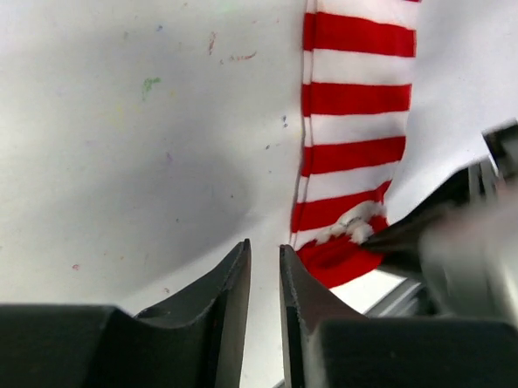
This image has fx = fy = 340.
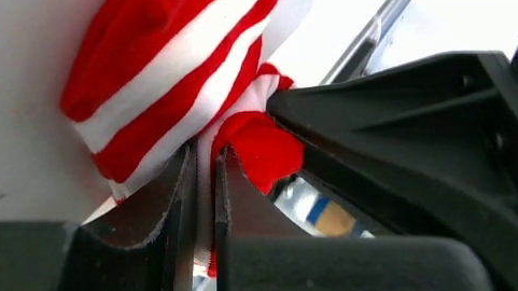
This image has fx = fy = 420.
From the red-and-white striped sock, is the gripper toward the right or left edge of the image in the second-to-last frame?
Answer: Left.
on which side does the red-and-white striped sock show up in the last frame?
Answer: Left.
